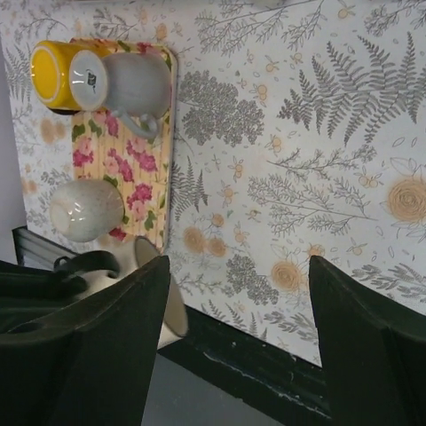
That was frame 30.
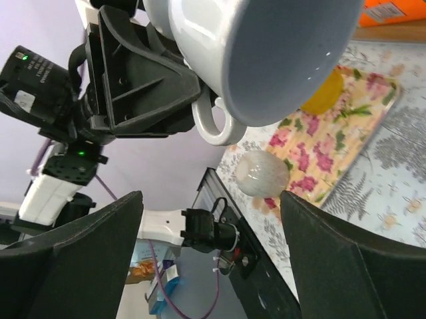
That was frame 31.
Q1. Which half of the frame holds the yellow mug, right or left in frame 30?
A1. left

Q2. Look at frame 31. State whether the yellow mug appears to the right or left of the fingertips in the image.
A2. right

